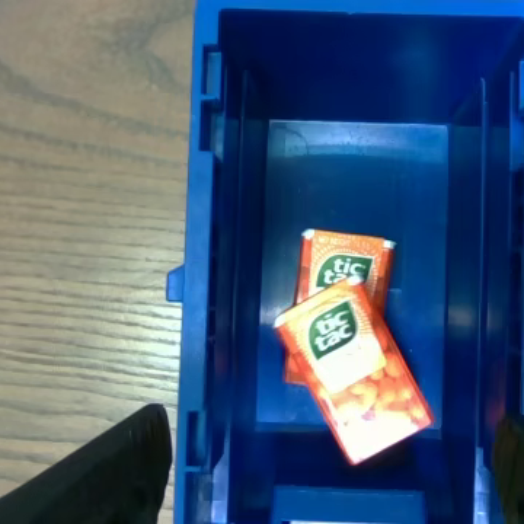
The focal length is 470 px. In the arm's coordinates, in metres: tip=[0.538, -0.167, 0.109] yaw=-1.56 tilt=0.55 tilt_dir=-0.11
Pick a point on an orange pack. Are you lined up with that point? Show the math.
Orange pack: pixel (339, 344)
Where the gripper would land: (319, 381)
Error right in the image ≈ 0.006 m
Error up in the image ≈ 0.013 m
Image right, in the arm's axes = (cos(yaw), sin(yaw)) = (cos(-1.56), sin(-1.56)) = (0.011, -1.000)
Image up, in the arm's axes = (-sin(yaw), cos(yaw)) = (1.000, 0.011)
Move = error right * image right + error up * image up = 0.006 * (0.011, -1.000) + 0.013 * (1.000, 0.011) = (0.013, -0.006) m
Goal = tip + move = (0.538, -0.167) + (0.013, -0.006) = (0.551, -0.173) m
Length of the move = sqrt(0.013^2 + (-0.006)^2) = 0.014 m
Lined up (within 0.02 m)? 0.014 < 0.02, so yes
